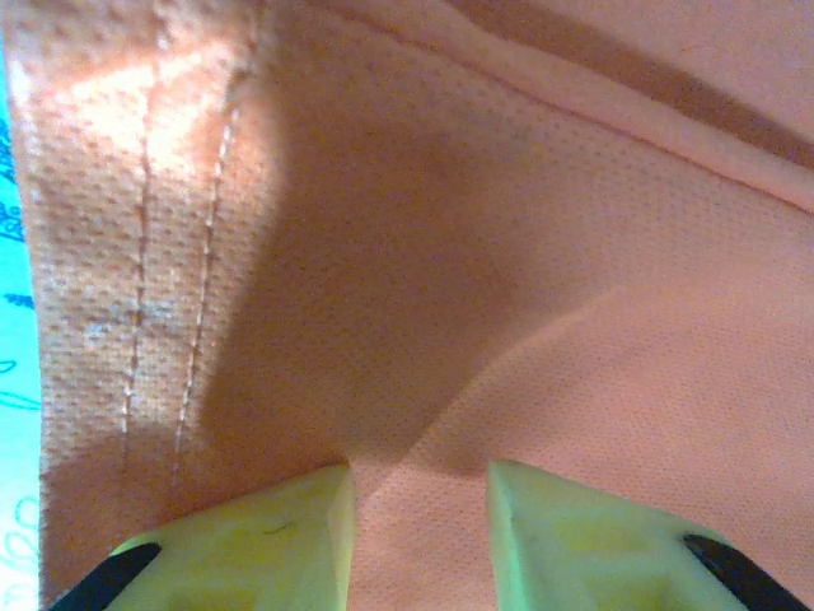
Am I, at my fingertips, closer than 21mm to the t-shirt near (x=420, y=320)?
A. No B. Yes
A
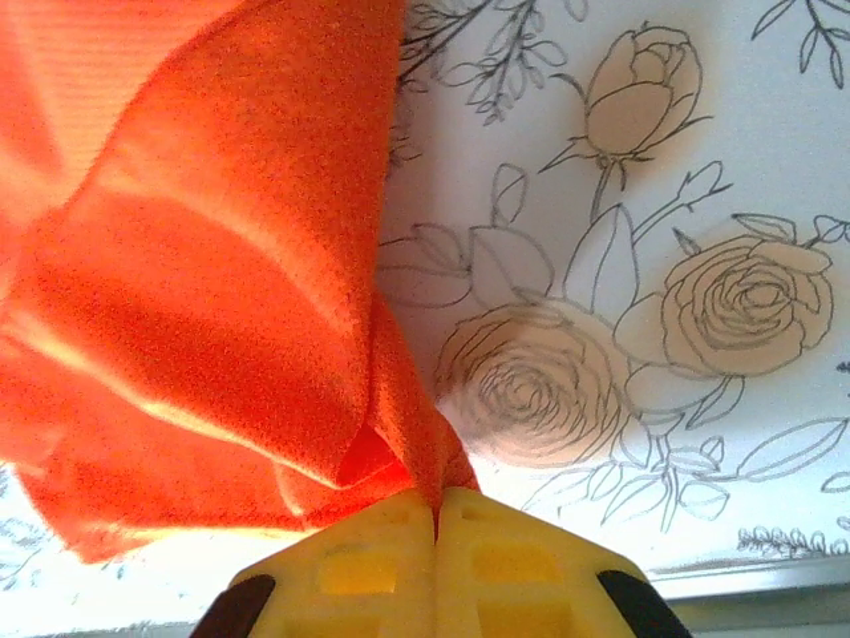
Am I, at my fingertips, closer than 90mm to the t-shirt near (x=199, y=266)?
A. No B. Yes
B
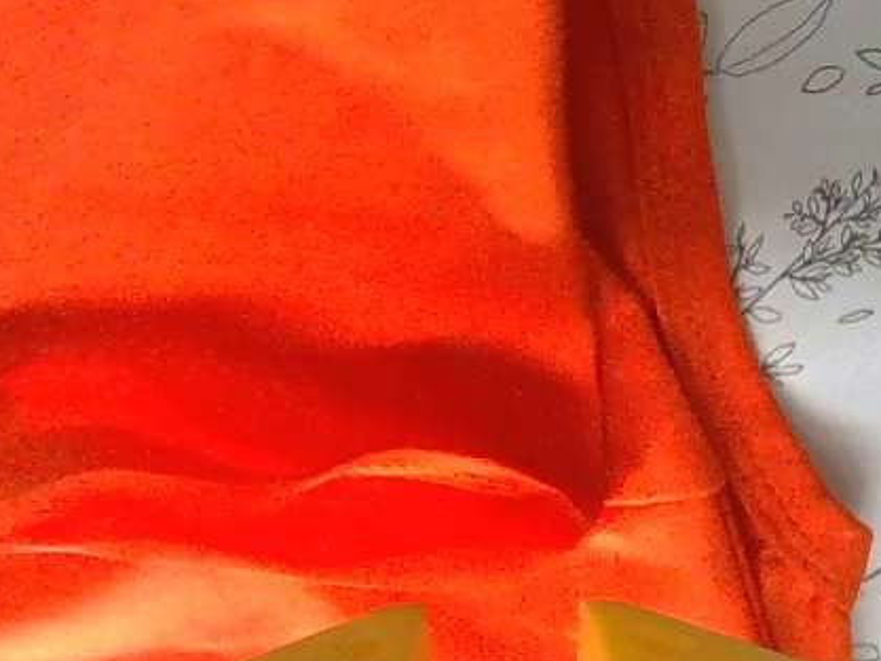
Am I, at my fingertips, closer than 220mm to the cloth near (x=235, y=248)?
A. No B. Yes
B
